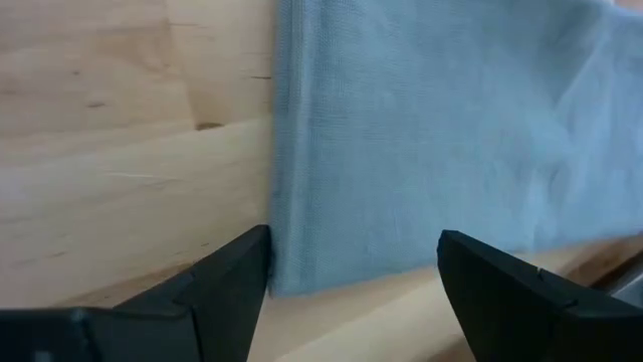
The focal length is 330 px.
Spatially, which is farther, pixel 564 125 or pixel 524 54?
pixel 564 125

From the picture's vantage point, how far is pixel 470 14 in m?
0.124

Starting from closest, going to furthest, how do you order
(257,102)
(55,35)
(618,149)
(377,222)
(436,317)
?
(55,35), (257,102), (377,222), (436,317), (618,149)

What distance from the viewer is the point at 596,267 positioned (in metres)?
0.218

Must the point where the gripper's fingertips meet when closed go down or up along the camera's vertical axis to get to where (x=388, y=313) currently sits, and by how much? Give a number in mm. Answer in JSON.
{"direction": "down", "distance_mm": 37}

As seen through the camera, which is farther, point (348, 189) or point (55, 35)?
point (348, 189)

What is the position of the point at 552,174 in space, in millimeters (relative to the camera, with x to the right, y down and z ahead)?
(116, -5, 164)

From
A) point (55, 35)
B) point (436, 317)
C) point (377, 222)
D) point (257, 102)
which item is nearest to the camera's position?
point (55, 35)

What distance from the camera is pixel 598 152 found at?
0.179 metres

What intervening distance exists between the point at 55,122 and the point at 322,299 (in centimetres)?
9.8

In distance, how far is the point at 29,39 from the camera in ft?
0.238

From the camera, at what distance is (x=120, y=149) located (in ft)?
0.278

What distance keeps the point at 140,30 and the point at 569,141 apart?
0.633ft

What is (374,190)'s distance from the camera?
0.122 metres

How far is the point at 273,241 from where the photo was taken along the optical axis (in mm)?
109

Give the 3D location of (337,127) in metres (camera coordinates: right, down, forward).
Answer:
(0.004, -0.019, 0.110)

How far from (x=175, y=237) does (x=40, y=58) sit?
2.12 inches

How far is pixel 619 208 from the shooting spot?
0.201 meters

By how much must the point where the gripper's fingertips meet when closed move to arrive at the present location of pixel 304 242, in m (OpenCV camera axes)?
(-0.017, 0.001, 0.003)

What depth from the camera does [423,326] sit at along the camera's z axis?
6.05 inches

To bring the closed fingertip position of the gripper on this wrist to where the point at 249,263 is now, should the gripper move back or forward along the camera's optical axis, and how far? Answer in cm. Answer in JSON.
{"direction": "back", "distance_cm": 2.4}

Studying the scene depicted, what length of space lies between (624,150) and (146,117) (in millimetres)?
248

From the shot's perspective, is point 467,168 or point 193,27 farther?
point 467,168

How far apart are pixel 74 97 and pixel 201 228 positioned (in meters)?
0.046

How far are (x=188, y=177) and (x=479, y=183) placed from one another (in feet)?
0.396

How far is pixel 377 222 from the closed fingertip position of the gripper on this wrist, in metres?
0.019

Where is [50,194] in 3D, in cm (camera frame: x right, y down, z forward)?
(-6.8, 0.3, 8.0)
